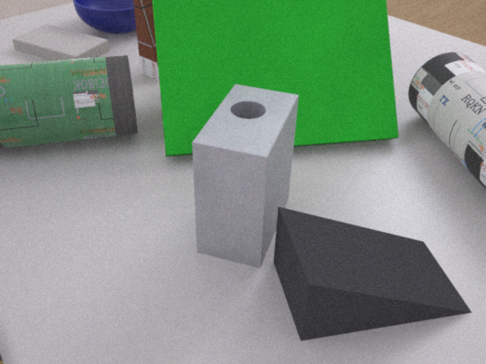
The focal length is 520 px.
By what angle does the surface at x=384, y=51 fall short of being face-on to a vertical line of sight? 51 degrees
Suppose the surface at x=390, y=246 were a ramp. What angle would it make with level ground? 24 degrees
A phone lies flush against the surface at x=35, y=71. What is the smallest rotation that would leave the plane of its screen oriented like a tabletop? 13 degrees
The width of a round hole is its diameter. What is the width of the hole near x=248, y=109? 18mm
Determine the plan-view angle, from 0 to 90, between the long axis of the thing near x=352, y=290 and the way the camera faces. 77 degrees
